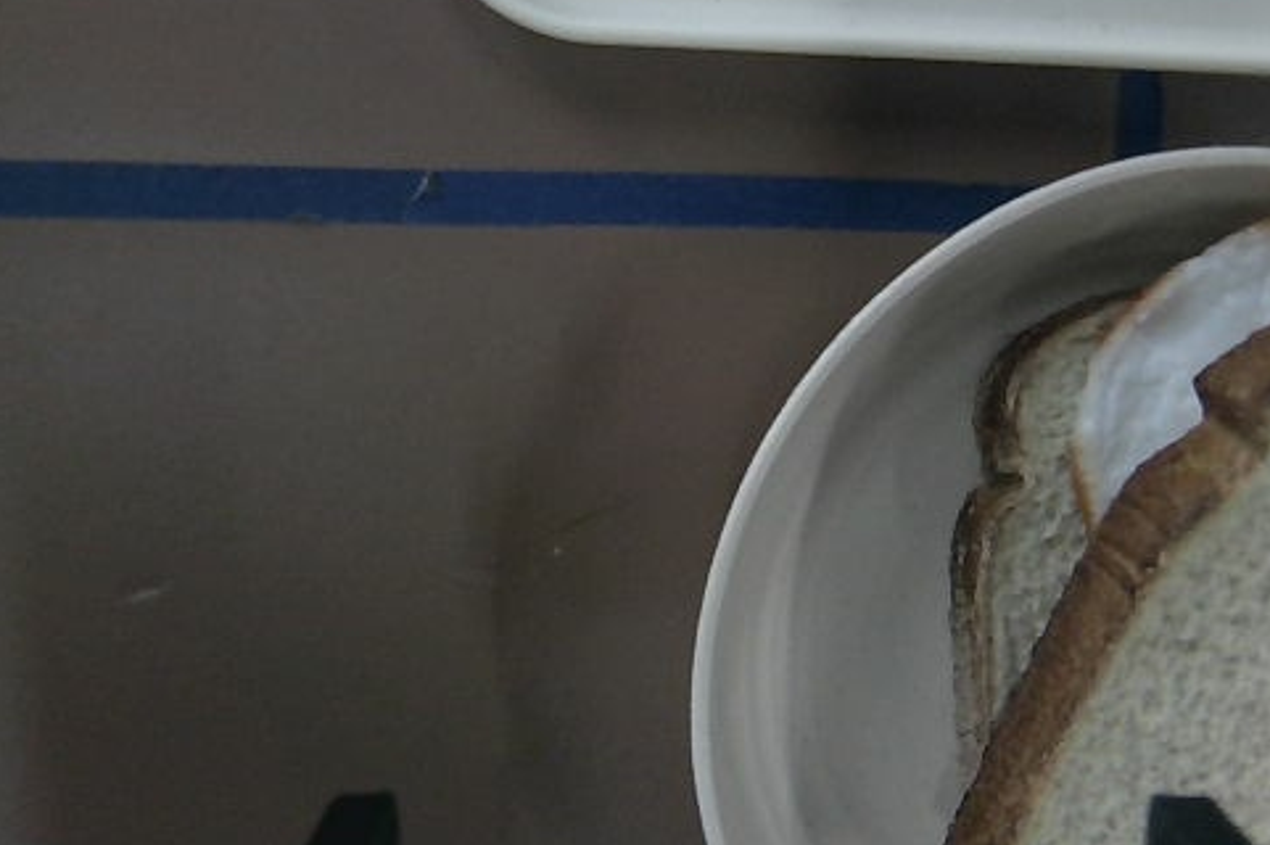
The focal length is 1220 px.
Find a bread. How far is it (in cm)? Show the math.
Position in the image: (1020, 529)
Edges: (980, 753), (1059, 313)
Span in pixels = sqrt((1059 - 980)^2 + (753 - 313)^2) = 447 px
Physical span: about 8.4 cm
Distance = focal length * physical span / span in pixels = 1220 * 8.4 / 447 = 22.9 cm
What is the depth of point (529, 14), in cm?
20.7
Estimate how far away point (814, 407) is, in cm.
21.5
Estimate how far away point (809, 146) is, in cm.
23.1
